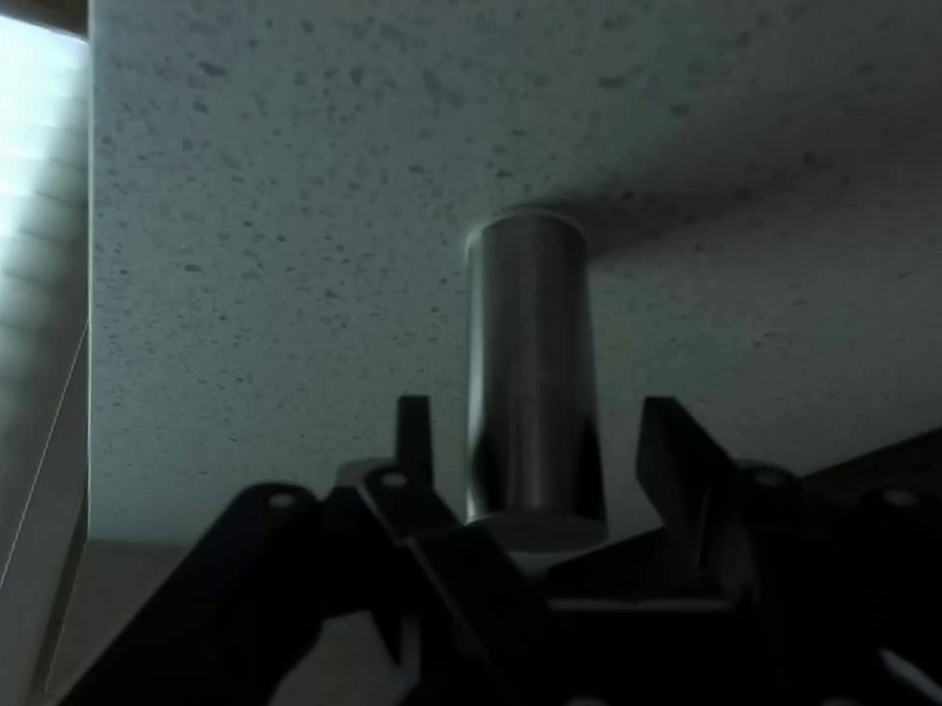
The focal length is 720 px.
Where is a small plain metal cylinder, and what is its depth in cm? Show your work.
Location: (534, 354)
Edge pixels: (535, 213), (535, 551)
Apparent size = 551 − 213 = 338 px
True size ≈ 8.4 cm
Distance from the camera = focal length × true size ÷ apparent size = 720 × 8.4 ÷ 338 = 17.9 cm
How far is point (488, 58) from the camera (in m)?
0.146
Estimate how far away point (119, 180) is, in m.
0.185
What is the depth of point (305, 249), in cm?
20.5
